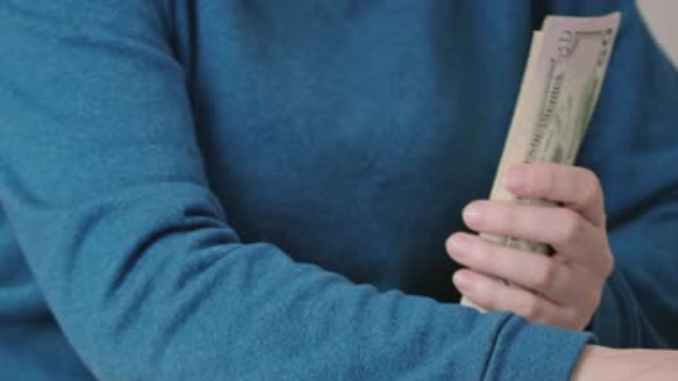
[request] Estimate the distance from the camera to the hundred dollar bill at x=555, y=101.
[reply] Maybe 106.0 cm.
